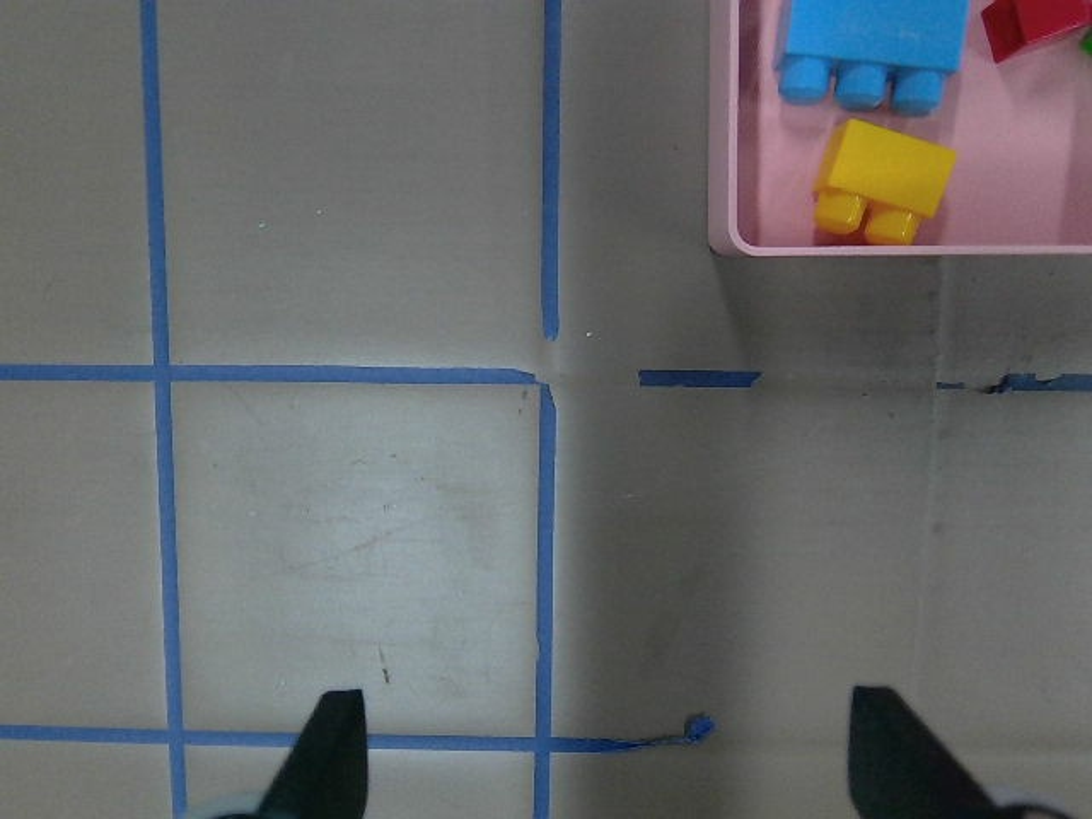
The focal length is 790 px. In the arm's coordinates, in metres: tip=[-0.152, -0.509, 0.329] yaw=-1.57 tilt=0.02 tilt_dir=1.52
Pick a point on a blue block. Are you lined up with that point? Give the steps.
Blue block: at (877, 43)
Going straight down, the gripper lands at: (580, 448)
Gap right in the image ~ 0.162 m
Gap up in the image ~ 0.226 m
Image right, in the arm's axes = (cos(yaw), sin(yaw)) = (cos(-1.57), sin(-1.57)) = (0.001, -1.000)
Image up, in the arm's axes = (-sin(yaw), cos(yaw)) = (1.000, 0.001)
Move = gap right * image right + gap up * image up = 0.162 * (0.001, -1.000) + 0.226 * (1.000, 0.001) = (0.226, -0.162) m
Goal = tip + move = (-0.152, -0.509) + (0.226, -0.162) = (0.074, -0.671) m
Length of the move = sqrt(0.226**2 + (-0.162)**2) = 0.278 m
Lined up (within 0.02 m)? 0.278 >= 0.02, so no
